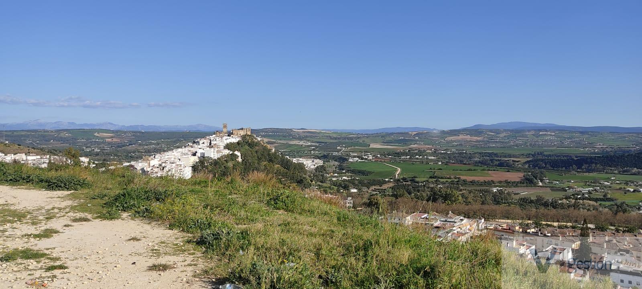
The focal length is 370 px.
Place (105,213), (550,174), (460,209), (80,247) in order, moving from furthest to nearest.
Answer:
(550,174) → (460,209) → (105,213) → (80,247)

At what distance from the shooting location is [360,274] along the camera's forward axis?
3764 millimetres

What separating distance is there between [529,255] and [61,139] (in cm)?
9416

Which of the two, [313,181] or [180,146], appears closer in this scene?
[313,181]

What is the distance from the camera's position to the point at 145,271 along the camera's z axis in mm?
3926

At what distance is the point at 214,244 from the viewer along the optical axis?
184 inches

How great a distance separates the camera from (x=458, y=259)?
4031 mm

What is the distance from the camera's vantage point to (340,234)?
5.32 meters

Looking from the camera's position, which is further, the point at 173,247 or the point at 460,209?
the point at 460,209

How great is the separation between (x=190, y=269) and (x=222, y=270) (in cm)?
44

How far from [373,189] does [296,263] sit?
33847mm

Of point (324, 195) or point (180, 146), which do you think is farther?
point (180, 146)

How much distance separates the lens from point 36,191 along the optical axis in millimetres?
8539

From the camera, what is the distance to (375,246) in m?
4.54

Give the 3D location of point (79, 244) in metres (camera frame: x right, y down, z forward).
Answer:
(-3.12, 1.30, 4.80)

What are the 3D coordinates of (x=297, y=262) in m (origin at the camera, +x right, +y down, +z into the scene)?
(-0.25, 1.27, 4.02)

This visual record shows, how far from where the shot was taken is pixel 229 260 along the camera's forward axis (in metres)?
4.18

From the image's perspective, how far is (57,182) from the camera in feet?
29.0

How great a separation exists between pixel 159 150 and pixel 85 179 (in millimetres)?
66255

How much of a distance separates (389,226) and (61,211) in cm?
582

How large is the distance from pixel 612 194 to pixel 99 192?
37.7 m

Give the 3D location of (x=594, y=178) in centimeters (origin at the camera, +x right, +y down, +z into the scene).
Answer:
(3256, 408, 4416)

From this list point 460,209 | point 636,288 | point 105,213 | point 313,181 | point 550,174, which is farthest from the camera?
point 550,174
